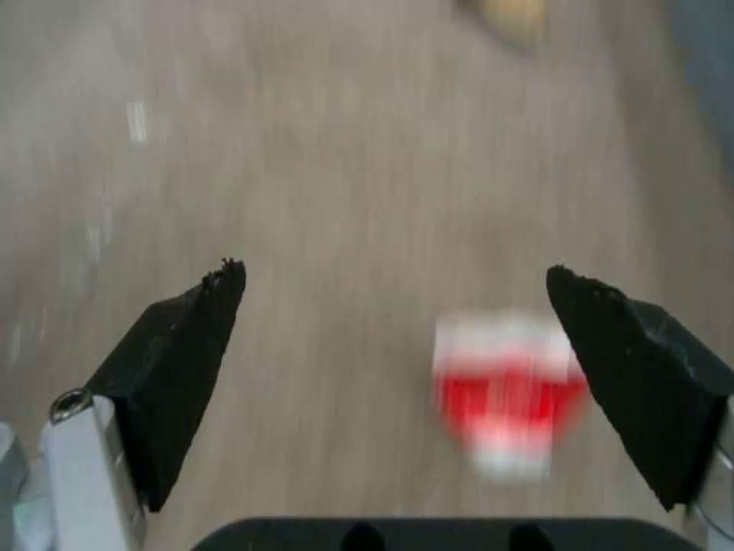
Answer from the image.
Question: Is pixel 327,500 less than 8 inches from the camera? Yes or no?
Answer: no

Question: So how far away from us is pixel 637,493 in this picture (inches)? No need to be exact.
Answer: The camera is 12 inches from pixel 637,493.

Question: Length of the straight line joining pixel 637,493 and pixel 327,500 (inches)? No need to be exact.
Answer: roughly 10 inches

